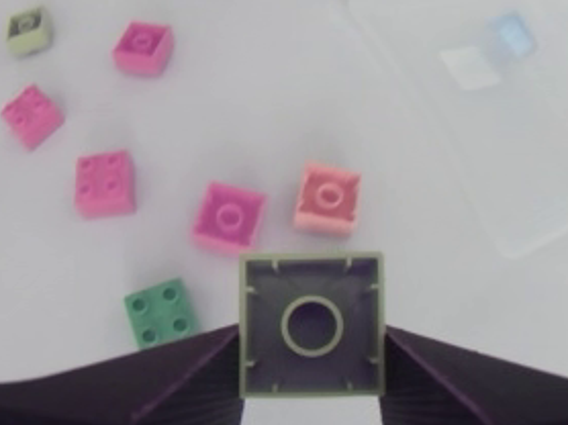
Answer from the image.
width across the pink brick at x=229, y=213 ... 0.032 m
